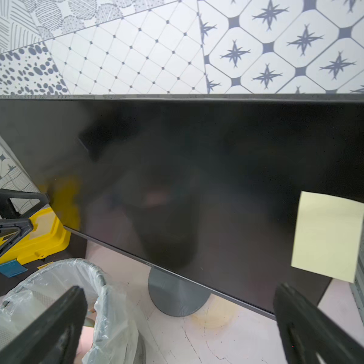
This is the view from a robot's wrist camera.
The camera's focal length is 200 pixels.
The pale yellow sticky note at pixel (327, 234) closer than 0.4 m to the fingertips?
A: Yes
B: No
A

